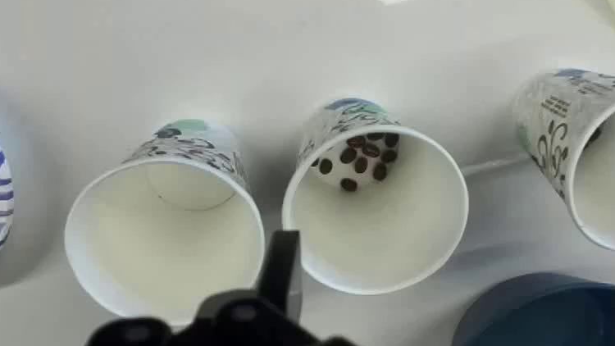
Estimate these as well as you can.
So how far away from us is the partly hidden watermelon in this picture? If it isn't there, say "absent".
absent
